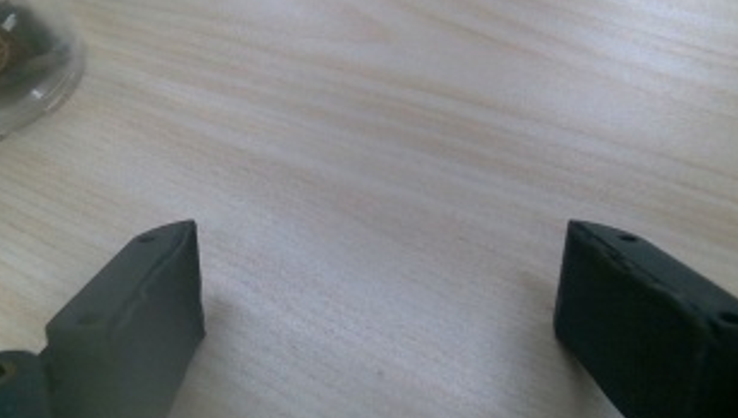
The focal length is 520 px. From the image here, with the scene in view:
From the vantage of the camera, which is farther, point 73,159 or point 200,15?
point 200,15

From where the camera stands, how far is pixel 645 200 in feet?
0.416

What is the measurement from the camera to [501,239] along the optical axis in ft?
0.391

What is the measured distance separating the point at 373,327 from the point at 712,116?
106mm

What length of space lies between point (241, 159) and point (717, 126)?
121 mm

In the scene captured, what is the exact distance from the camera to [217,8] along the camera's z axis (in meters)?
0.154

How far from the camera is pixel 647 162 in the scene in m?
0.133

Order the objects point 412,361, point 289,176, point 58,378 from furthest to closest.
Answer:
point 289,176 → point 412,361 → point 58,378

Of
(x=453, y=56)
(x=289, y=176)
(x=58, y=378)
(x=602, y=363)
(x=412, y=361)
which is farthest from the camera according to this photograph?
(x=453, y=56)

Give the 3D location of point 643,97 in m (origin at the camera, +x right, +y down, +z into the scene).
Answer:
(0.072, -0.030, 0.144)

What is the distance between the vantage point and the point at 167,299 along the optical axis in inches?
2.94

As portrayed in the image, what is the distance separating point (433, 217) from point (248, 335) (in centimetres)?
4.9

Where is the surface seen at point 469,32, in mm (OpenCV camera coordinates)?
(29, -51, 154)

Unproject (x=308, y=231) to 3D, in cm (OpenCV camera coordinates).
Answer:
(-1.4, 0.5, 11.7)

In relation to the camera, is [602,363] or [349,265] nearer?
[602,363]

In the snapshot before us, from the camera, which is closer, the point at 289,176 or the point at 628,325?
the point at 628,325

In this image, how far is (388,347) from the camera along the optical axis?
0.105 metres

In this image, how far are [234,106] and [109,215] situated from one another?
0.136ft

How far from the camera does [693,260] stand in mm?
119

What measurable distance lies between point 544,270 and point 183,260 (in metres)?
0.076

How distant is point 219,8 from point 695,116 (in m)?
0.134

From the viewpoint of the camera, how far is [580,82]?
0.477 ft

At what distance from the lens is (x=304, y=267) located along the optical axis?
11.3 cm
